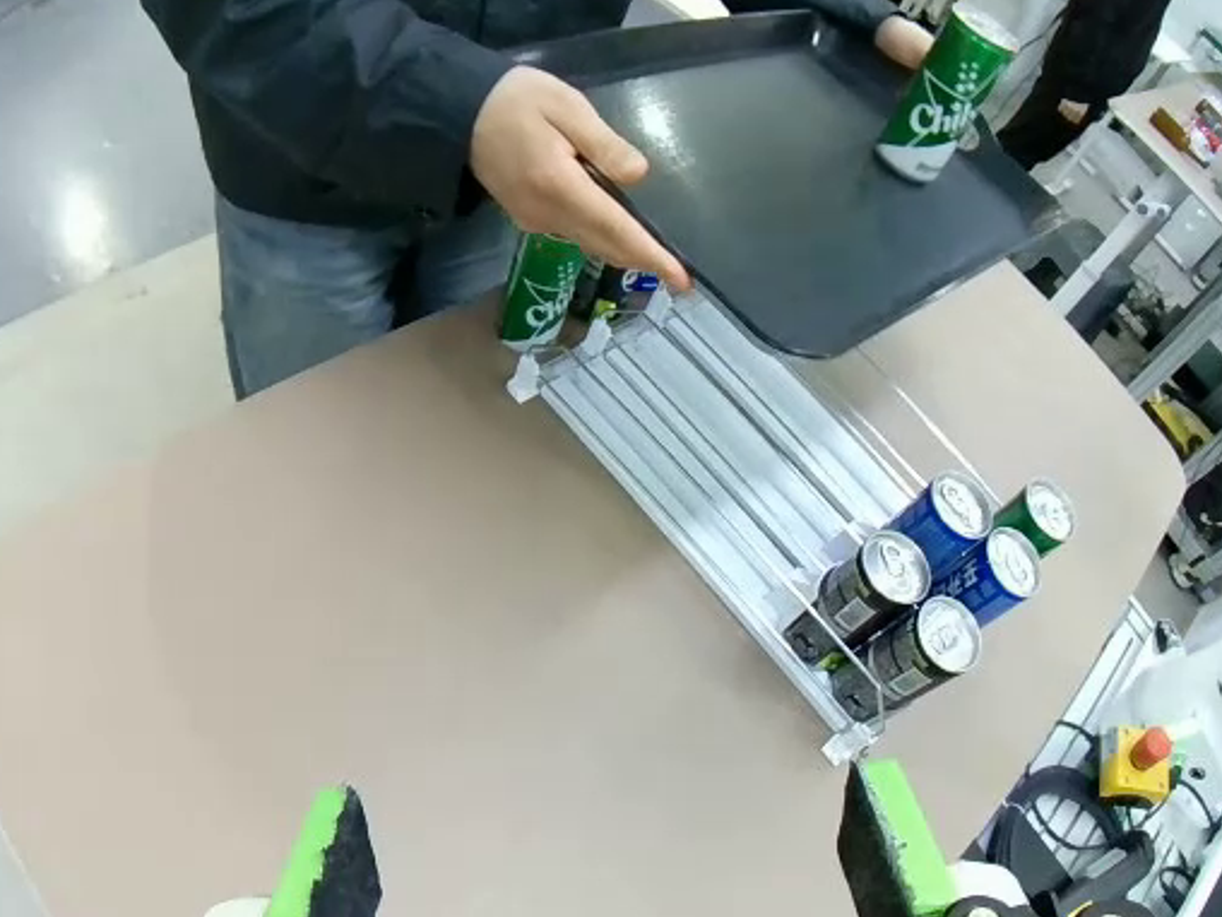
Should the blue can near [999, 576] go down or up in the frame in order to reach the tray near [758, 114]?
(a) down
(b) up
b
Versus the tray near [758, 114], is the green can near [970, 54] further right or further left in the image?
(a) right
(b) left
a
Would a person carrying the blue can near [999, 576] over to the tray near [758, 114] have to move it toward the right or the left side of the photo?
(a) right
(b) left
b
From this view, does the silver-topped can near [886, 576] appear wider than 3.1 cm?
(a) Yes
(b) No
a
